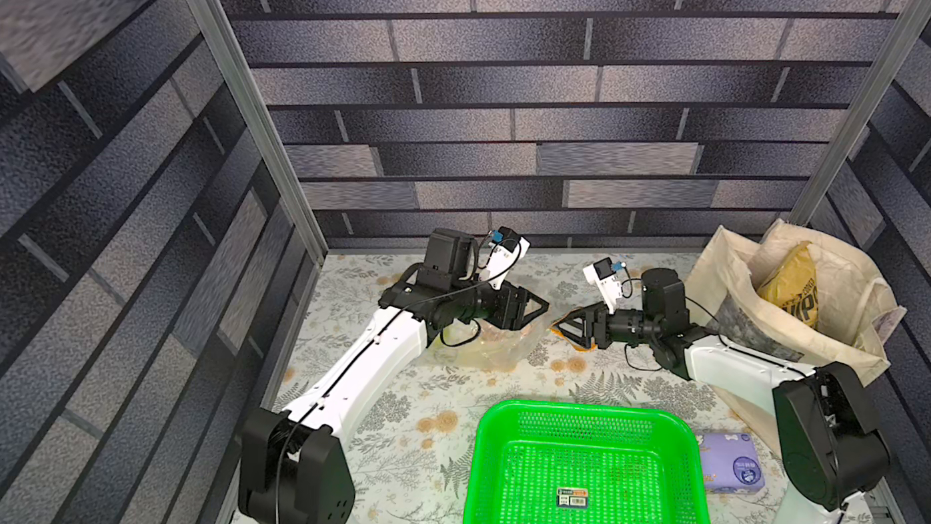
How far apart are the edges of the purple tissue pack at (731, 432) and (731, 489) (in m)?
0.10
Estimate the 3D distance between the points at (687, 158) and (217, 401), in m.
1.06
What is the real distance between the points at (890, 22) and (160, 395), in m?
1.36
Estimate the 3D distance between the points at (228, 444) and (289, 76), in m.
0.70
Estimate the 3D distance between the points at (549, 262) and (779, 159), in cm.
57.1
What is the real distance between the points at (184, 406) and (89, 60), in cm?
50.6
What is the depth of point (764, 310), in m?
0.76
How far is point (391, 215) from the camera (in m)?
1.19
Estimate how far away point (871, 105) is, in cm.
94.0
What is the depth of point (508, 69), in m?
0.92
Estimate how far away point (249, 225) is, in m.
0.97
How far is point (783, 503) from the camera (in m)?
0.59
